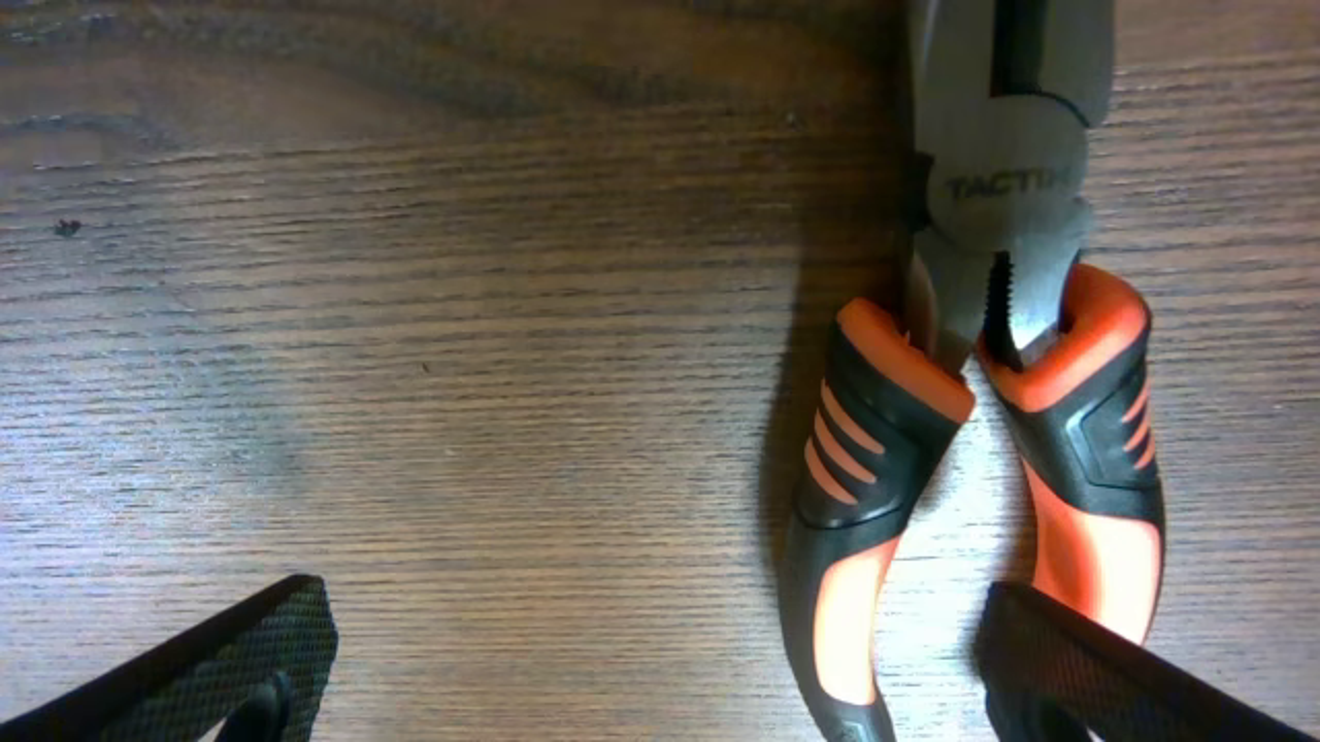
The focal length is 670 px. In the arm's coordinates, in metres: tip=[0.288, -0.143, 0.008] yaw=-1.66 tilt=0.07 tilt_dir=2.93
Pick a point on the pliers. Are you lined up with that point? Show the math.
Pliers: pixel (1011, 58)
Going straight down, the gripper lands at: (654, 524)
Error right in the image ≈ 0.034 m
Error up in the image ≈ 0.071 m
Image right, in the arm's axes = (cos(yaw), sin(yaw)) = (cos(-1.66), sin(-1.66)) = (-0.089, -0.996)
Image up, in the arm's axes = (-sin(yaw), cos(yaw)) = (0.996, -0.089)
Move = error right × image right + error up × image up = 0.034 × (-0.089, -0.996) + 0.071 × (0.996, -0.089) = (0.068, -0.040) m
Target = tip + move = (0.288, -0.143) + (0.068, -0.040) = (0.356, -0.183) m
Distance to move = √(0.068² + (-0.040)²) = 0.079 m
Lined up (within 0.02 m)? 0.079 ≥ 0.02, so no
